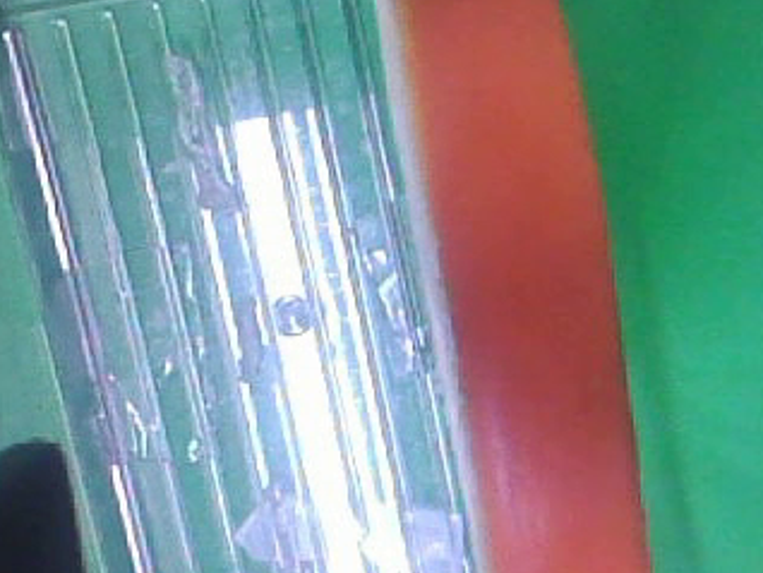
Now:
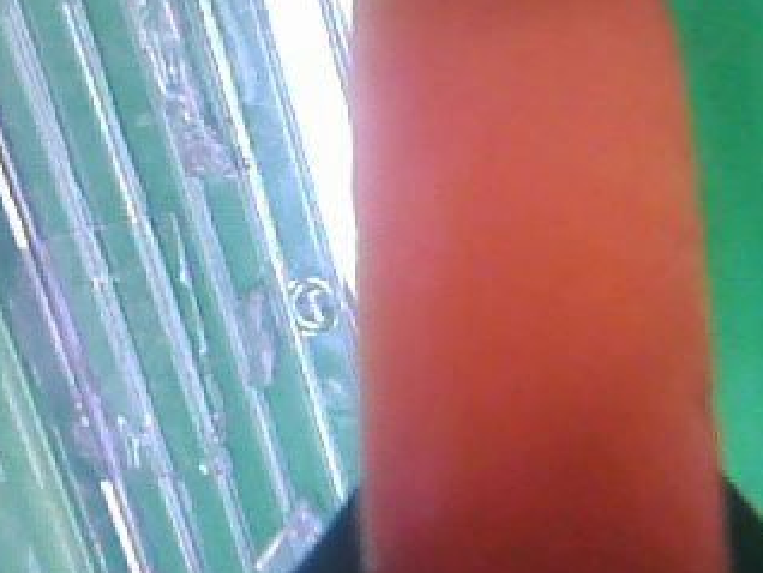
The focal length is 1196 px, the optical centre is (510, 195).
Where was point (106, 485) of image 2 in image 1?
[115, 470]
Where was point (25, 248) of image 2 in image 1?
[67, 270]
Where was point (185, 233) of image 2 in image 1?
[195, 258]
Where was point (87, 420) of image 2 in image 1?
[104, 414]
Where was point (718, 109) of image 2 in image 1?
[601, 162]
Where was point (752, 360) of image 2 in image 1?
[630, 359]
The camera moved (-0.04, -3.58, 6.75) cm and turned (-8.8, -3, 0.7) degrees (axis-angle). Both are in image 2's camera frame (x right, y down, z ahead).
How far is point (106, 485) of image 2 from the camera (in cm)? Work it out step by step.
In image 1: (115, 470)
Lens distortion: small
With the camera's turn undone = (115, 470) rotated by (8.8, 3, -0.7) degrees = (194, 283)
Disparity in y = 283 - 485 = -202 px
Pixels from centre = 283 - 195 = 88 px
Depth = (focal length * move down - pixels from centre * move ahead) / disparity = (1196 * (-3.58) - 88 * 6.75) / (-202) = (-4281.68 - 594) / (-202) = -4875.68 / (-202) = 24.1 cm
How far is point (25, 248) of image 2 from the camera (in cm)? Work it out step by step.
In image 1: (67, 270)
Lens distortion: small
With the camera's turn undone = (67, 270) rotated by (8.8, 3, -0.7) degrees = (136, 91)
Disparity in y = 91 - 248 = -157 px
Pixels from centre = 91 - 195 = -104 px
Depth = (focal length * move down - pixels from centre * move ahead) / disparity = (1196 * (-3.58) - (-104) * 6.75) / (-157) = (-4281.68 - (-702)) / (-157) = -3579.68 / (-157) = 22.8 cm
